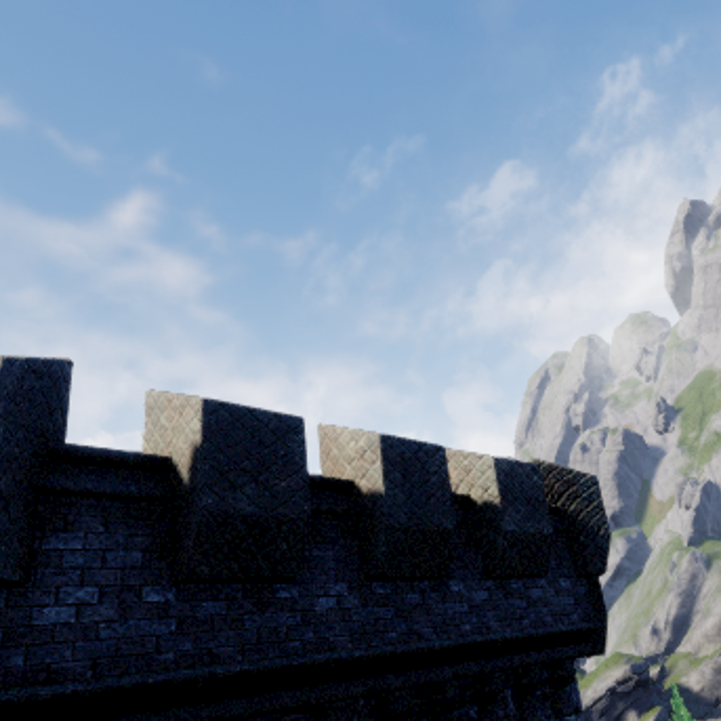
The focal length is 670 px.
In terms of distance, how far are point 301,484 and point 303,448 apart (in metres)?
0.43

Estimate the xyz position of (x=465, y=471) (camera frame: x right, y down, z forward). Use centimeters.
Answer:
(175, 184, 1074)

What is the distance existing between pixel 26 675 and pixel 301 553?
8.97 ft

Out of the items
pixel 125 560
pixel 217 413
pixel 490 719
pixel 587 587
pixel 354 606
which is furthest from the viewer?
pixel 587 587

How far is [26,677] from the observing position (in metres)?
5.71

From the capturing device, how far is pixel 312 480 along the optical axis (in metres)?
8.46

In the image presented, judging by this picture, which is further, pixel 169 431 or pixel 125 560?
pixel 169 431

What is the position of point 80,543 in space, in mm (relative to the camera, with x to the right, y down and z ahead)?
(-2479, 1677, 6374)

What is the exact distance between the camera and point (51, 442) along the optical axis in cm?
657

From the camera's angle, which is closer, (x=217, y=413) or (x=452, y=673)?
(x=217, y=413)

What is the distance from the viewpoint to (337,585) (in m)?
8.11

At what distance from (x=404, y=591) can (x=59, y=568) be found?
14.2 feet

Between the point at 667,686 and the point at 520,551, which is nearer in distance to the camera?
the point at 520,551

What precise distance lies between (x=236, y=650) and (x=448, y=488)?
3.64 meters

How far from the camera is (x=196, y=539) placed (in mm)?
6682

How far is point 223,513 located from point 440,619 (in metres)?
3.85

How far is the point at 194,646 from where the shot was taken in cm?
670

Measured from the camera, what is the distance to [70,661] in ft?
19.5

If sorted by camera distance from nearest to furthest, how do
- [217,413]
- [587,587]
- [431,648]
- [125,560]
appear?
[125,560] < [217,413] < [431,648] < [587,587]

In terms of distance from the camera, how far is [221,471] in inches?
276

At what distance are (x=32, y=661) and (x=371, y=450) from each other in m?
4.35

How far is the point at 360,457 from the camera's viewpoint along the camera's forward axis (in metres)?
8.97

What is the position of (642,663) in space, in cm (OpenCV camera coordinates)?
(3046, 3275, 6896)
